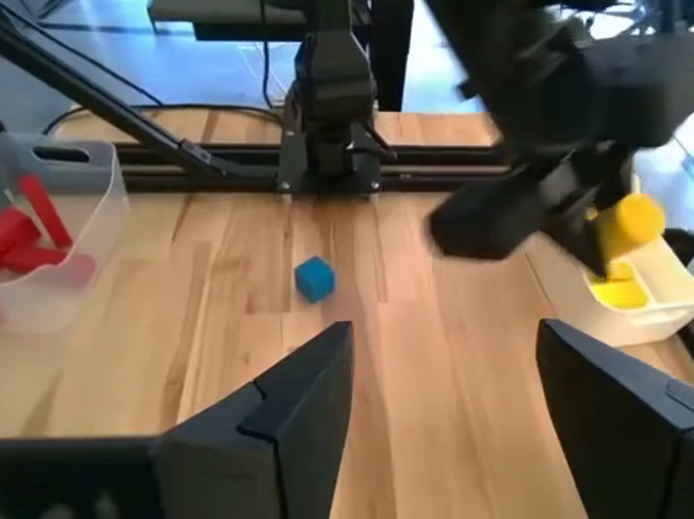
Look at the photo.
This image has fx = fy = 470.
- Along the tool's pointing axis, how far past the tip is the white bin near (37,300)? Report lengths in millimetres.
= 263
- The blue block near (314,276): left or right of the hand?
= left
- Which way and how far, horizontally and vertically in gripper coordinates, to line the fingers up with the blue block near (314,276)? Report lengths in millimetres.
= left: 103 and down: 127
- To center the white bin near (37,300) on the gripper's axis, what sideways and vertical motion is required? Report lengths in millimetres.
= left: 327 and down: 118
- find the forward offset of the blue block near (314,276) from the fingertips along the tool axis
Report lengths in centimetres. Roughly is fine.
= 34
